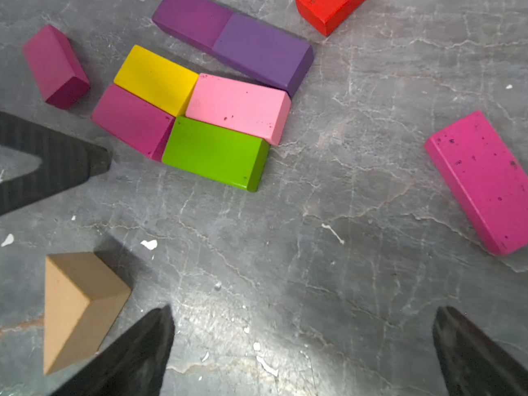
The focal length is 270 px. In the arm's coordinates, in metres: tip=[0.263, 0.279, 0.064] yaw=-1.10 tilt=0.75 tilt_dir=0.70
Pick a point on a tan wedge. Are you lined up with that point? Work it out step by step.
Tan wedge: at (76, 307)
Where the gripper would land, going straight down: (326, 294)
Error right in the image ~ -0.127 m
Error up in the image ~ -0.006 m
Image right, in the arm's axes = (cos(yaw), sin(yaw)) = (cos(-1.10), sin(-1.10)) = (0.454, -0.891)
Image up, in the arm's axes = (-sin(yaw), cos(yaw)) = (0.891, 0.454)
Move = error right * image right + error up * image up = -0.127 * (0.454, -0.891) + (-0.006) * (0.891, 0.454) = (-0.063, 0.110) m
Goal = tip + move = (0.263, 0.279) + (-0.063, 0.110) = (0.200, 0.389) m
Distance to move = sqrt((-0.063)**2 + 0.110**2) = 0.127 m
Lined up (within 0.02 m)? 0.127 >= 0.02, so no
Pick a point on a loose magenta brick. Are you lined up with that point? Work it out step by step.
Loose magenta brick: at (490, 181)
Where the gripper would land, going straight down: (326, 294)
Error right in the image ~ 0.081 m
Error up in the image ~ 0.052 m
Image right, in the arm's axes = (cos(yaw), sin(yaw)) = (cos(-1.10), sin(-1.10)) = (0.454, -0.891)
Image up, in the arm's axes = (-sin(yaw), cos(yaw)) = (0.891, 0.454)
Move = error right * image right + error up * image up = 0.081 * (0.454, -0.891) + 0.052 * (0.891, 0.454) = (0.083, -0.049) m
Goal = tip + move = (0.263, 0.279) + (0.083, -0.049) = (0.346, 0.230) m
Distance to move = sqrt(0.083**2 + (-0.049)**2) = 0.096 m
Lined up (within 0.02 m)? 0.096 >= 0.02, so no
